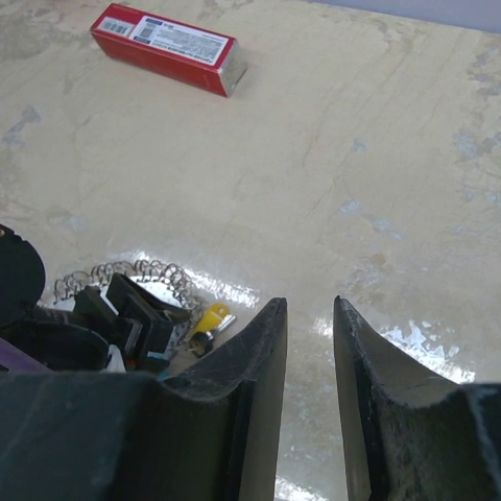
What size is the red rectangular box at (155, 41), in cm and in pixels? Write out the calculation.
Actual size ≈ 19.1 cm
Endpoints: (96, 21), (243, 72)
Apparent size = sqrt((243 - 96)^2 + (72 - 21)^2) = 156 px
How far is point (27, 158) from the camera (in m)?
0.49
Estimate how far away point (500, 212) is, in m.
0.40
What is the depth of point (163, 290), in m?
0.42
